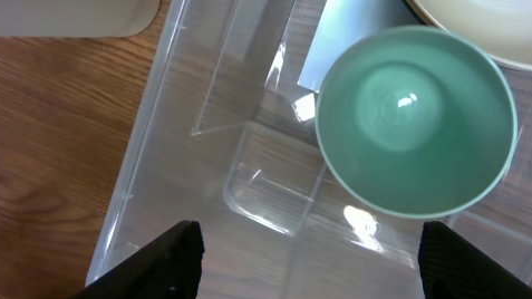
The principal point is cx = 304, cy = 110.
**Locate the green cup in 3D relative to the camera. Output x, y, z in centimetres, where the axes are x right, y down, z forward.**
(5.8, 0.4, 19.0)

